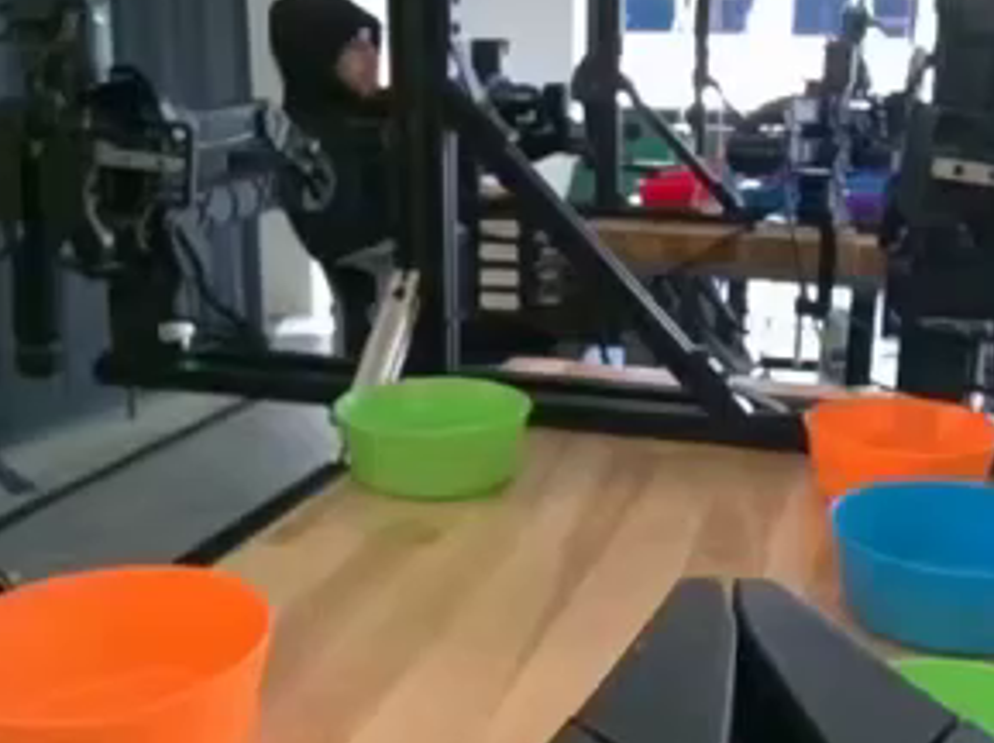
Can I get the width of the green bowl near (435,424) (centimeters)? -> 10.5 centimeters or so.
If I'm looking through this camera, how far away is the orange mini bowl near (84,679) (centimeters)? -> 43.5 centimeters or so.
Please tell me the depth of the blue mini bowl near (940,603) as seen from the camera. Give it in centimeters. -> That's 49.2 centimeters.
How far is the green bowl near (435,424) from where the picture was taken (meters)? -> 0.723 meters from the camera.
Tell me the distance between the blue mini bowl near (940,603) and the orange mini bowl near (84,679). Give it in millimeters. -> Approximately 354 millimeters.
